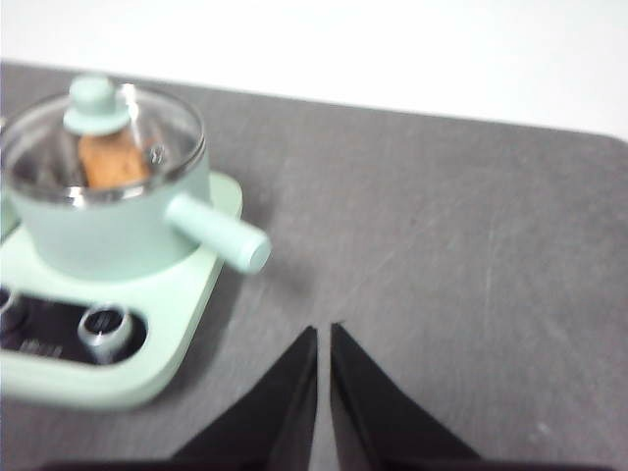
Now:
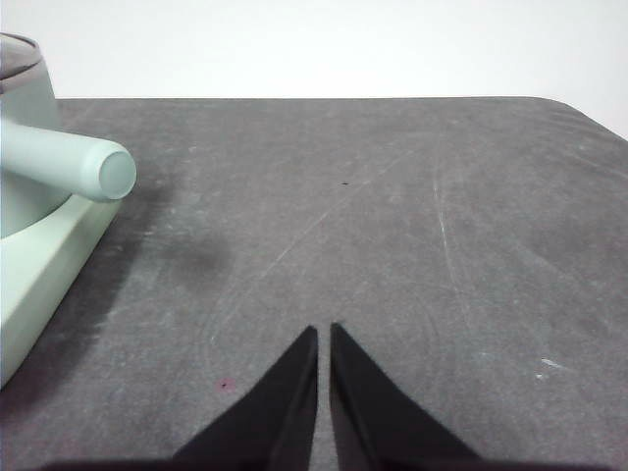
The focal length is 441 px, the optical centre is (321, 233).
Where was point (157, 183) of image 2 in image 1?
[261, 197]
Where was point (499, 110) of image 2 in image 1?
[572, 149]
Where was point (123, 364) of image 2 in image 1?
[239, 369]
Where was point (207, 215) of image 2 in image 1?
[298, 239]
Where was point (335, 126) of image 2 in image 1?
[412, 149]
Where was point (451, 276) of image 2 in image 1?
[485, 335]
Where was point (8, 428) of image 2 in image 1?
[169, 405]
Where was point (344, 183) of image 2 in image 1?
[412, 221]
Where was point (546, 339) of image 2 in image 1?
[545, 406]
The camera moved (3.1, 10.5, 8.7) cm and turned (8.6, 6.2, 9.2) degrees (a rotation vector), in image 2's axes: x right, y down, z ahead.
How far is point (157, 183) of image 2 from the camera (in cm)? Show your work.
In image 1: (261, 197)
Lens distortion: small
Corrected for the turn = (261, 197) rotated by (-8.6, -6.2, -9.2) degrees = (212, 277)
Parallax in y = 277 - 183 = 94 px
Pixels from centre = 277 - 233 = 44 px
Depth = (focal length × move down - pixels from centre × move ahead) / parallax = (441 × 10.5 - 44 × 8.7) / 94 = (4630.5 - 382.8) / 94 = 4247.7 / 94 = 45.2 cm
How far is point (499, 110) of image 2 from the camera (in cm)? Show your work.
In image 1: (572, 149)
Lens distortion: small
Corrected for the turn = (572, 149) rotated by (-8.6, -6.2, -9.2) degrees = (498, 186)
Parallax in y = 186 - 110 = 76 px
Pixels from centre = 186 - 233 = -47 px
Depth = (focal length × move down - pixels from centre × move ahead) / parallax = (441 × 10.5 - (-47) × 8.7) / 76 = (4630.5 - (-408.9)) / 76 = 5039.4 / 76 = 66.3 cm
